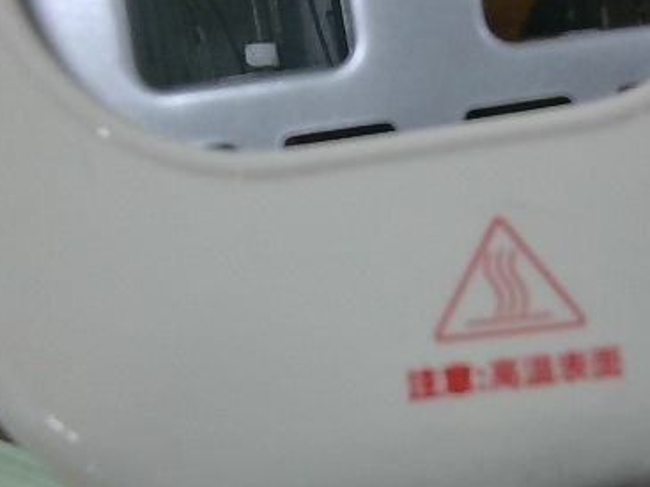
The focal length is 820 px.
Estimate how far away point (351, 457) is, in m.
0.096
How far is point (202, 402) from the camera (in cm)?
9.5
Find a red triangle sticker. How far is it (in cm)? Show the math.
Position in the image: (507, 296)
Opposite edges: (497, 218), (511, 336)
Size in pixels = √((511 - 497)² + (336 - 218)²) = 119 px
Real size ≈ 1.4 cm
Depth = focal length · real size / size in pixels = 820 · 1.4 / 119 = 9.6 cm
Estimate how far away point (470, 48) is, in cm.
10.1
